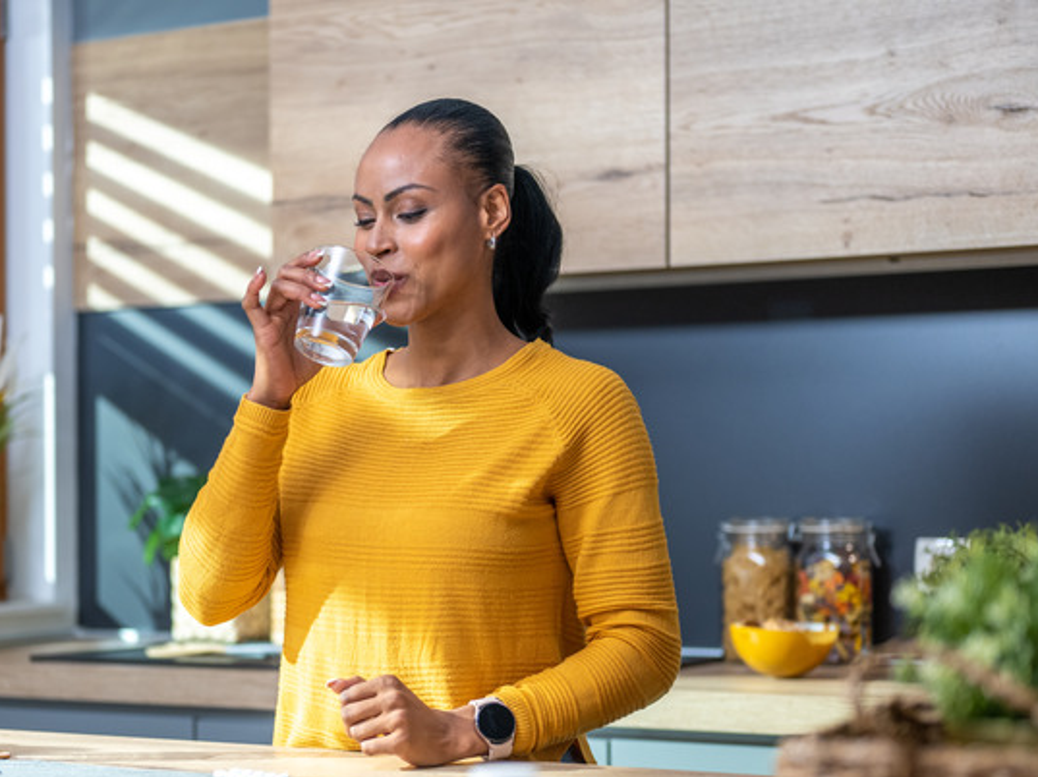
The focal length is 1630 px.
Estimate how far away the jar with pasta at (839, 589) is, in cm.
291.0
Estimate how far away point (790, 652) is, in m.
2.672
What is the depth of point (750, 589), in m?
2.967
